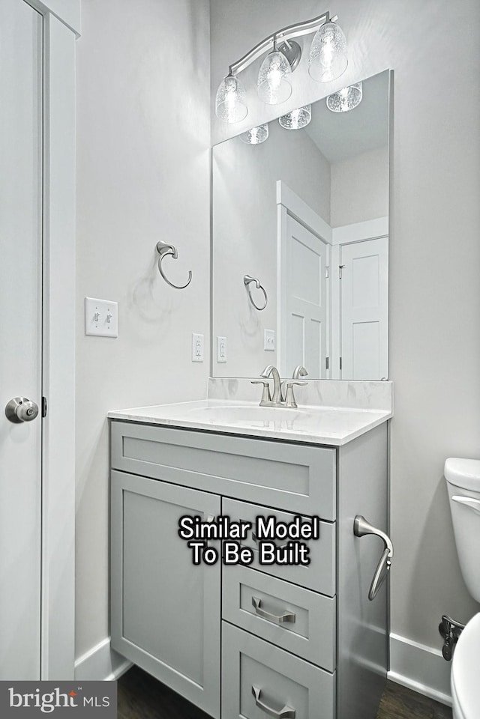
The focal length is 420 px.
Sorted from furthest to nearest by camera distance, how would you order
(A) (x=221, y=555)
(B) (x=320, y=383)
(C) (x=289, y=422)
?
(B) (x=320, y=383)
(C) (x=289, y=422)
(A) (x=221, y=555)

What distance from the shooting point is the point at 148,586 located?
1221 millimetres

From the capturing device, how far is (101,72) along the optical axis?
4.29ft

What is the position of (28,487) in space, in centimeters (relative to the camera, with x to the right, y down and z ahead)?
(-56, 34, 110)

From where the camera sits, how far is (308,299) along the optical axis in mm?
1582

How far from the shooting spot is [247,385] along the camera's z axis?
5.60ft

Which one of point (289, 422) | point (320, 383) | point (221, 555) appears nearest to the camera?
point (221, 555)

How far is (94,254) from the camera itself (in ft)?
4.22

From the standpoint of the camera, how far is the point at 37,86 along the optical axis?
3.64 feet

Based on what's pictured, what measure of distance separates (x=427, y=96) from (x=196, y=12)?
1090mm

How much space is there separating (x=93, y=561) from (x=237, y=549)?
0.54m

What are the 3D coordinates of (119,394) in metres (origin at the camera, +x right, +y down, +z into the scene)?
(-0.40, 0.11, 1.37)

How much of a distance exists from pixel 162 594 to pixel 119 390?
24.4 inches

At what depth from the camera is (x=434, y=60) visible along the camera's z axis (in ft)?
4.26

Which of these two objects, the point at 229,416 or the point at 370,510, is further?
the point at 229,416

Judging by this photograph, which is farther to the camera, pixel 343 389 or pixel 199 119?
pixel 199 119

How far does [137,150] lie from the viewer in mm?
1438

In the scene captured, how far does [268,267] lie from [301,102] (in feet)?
2.05

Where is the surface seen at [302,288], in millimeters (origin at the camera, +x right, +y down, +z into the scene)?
(240, -271, 1597)

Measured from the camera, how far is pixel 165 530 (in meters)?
1.19

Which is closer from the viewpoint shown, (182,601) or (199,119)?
(182,601)

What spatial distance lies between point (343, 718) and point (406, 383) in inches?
35.1

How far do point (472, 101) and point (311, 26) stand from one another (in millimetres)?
636
